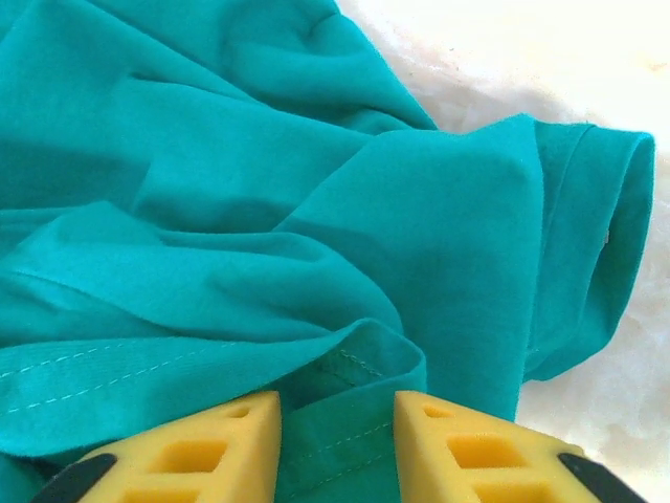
> Can you estimate how far point (294, 223) is from point (594, 359)? (in centimetres) Digits only.
14
> What's the distance to point (14, 131) from the camera position? (in centimetres) Digits only.
13
> Looking at this photo, what's the depth of point (117, 274)? (in centimetres) Digits only.
8
> Report the depth value at point (594, 359). (in centimetres) Digits only.
17
